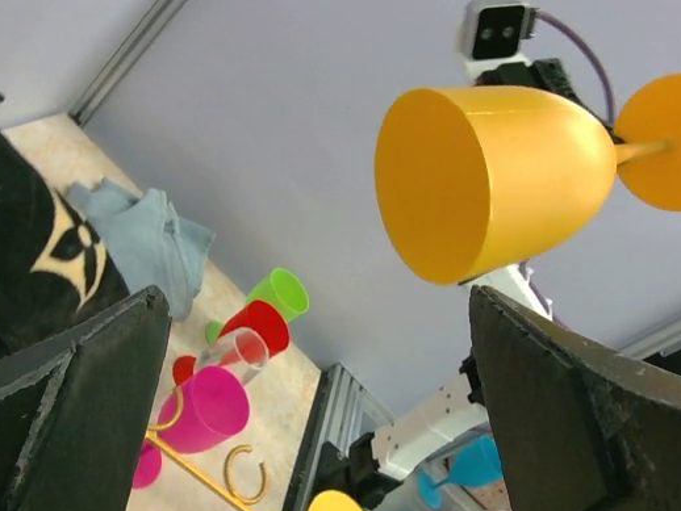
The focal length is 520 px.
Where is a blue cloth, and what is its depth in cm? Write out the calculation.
Position in the image: (158, 247)
Edges: (76, 184), (200, 285)
Size in the image = sqrt((200 - 76)^2 + (285 - 184)^2) = 160 px
Real size: about 25.6 cm
Depth = focal length * real size / size in the image = 520 * 25.6 / 160 = 83.2 cm
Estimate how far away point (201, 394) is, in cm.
57.8
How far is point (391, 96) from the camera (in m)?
0.887
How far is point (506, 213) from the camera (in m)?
0.188
